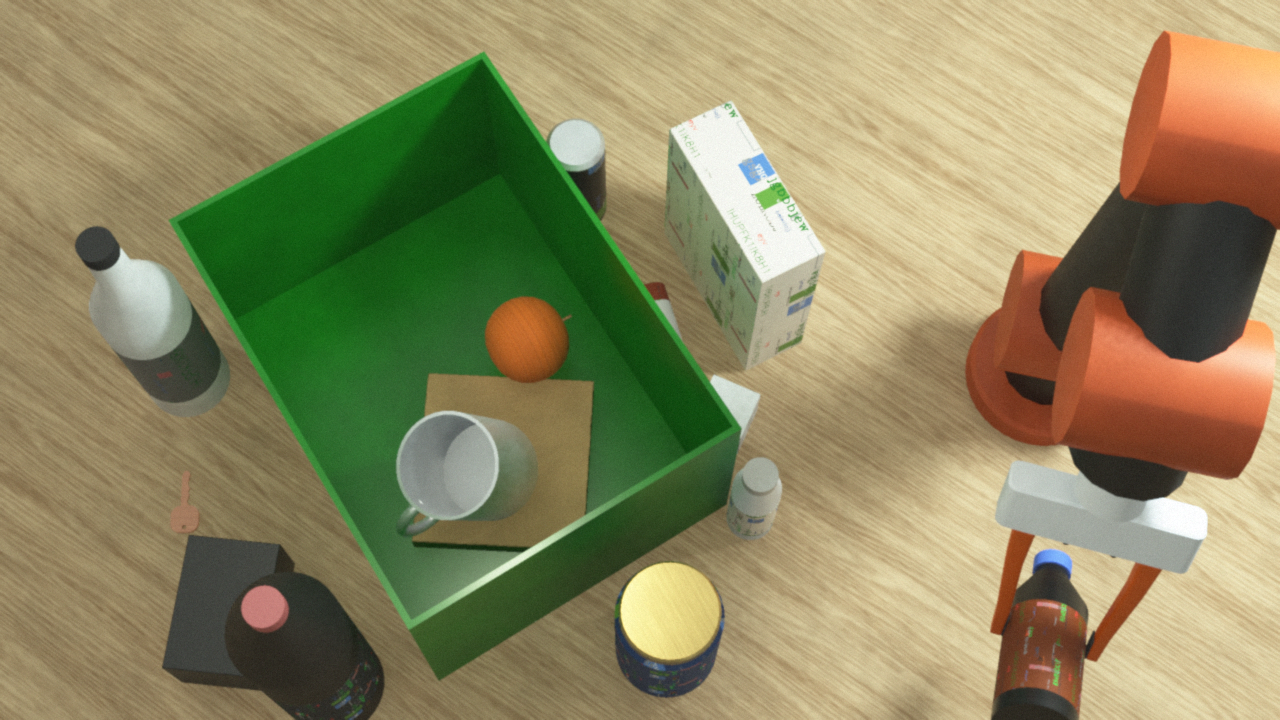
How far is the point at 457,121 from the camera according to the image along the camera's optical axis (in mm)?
1527

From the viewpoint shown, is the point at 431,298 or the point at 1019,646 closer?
the point at 1019,646

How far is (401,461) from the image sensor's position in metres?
1.43

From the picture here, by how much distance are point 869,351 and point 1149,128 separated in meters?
0.60

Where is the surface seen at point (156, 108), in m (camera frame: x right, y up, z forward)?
(-0.477, 0.248, 1.688)

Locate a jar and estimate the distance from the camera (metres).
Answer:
(668, 628), 1.355 metres

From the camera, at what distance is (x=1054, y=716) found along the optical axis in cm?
122.8

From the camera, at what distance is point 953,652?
1.50 meters

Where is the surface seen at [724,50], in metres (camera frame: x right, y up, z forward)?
(0.085, 0.310, 1.715)

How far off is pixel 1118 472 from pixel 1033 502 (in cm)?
8.4

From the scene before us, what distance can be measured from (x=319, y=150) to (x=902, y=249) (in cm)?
56.3

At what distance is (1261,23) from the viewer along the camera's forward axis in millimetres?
1731

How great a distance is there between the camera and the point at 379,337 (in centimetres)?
160.1

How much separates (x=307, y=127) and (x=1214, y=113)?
0.96m

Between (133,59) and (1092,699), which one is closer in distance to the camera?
(1092,699)

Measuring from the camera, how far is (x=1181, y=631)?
1512 mm

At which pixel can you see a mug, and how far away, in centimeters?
[463,470], 151.9 centimeters

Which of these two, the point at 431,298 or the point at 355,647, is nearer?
the point at 355,647

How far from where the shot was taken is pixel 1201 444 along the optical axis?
1070 millimetres
